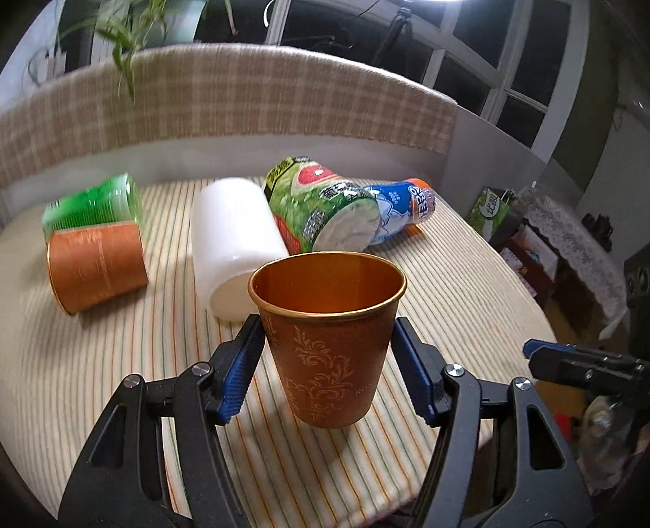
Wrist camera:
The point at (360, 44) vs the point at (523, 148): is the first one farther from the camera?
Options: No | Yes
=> No
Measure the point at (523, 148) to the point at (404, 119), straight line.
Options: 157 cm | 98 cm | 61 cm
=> 61 cm
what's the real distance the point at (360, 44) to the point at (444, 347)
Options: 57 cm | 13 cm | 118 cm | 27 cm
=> 57 cm
